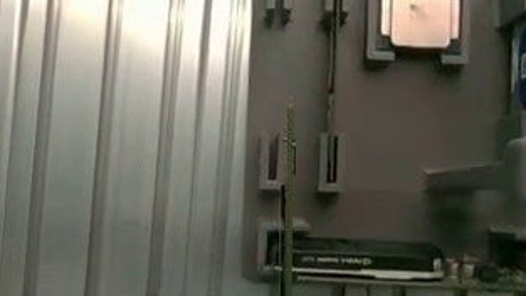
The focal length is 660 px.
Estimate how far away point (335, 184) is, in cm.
40.2
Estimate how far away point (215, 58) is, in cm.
43.1
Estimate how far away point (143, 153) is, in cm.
42.8
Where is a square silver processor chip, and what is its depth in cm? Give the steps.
Pixel: (420, 7)
Endpoints: (382, 15), (459, 15)
Apparent span = 459 - 382 = 77 px
True span ≈ 4.9 cm
Depth = focal length · true span / apparent span = 660 · 4.9 / 77 = 42.0 cm
